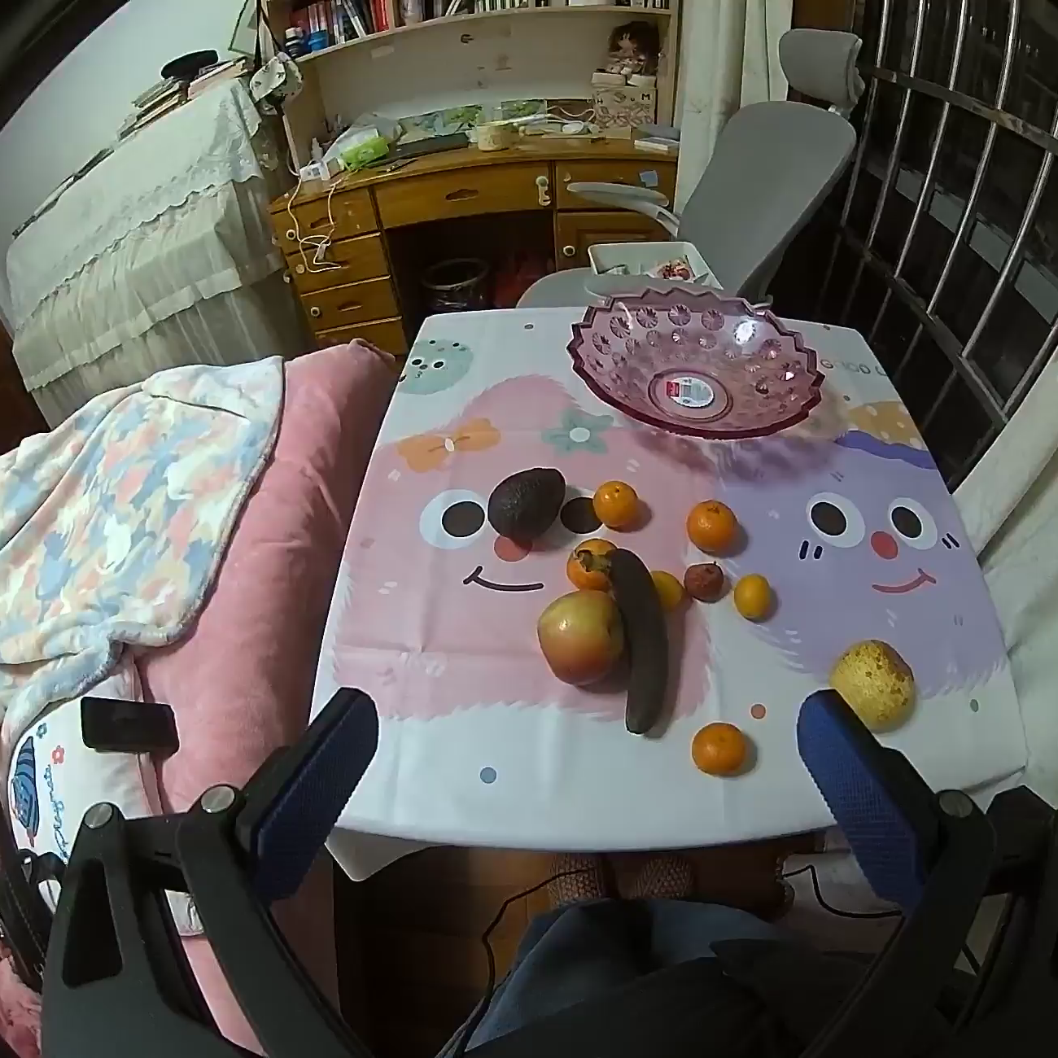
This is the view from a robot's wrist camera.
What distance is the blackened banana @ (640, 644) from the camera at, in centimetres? 36.3
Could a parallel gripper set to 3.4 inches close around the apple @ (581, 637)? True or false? true
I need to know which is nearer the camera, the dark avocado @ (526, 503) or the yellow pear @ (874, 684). yellow pear
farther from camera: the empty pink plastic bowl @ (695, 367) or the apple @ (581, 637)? empty pink plastic bowl
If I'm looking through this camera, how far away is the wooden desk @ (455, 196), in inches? 42.1
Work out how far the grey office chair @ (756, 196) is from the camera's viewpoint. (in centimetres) 68.5
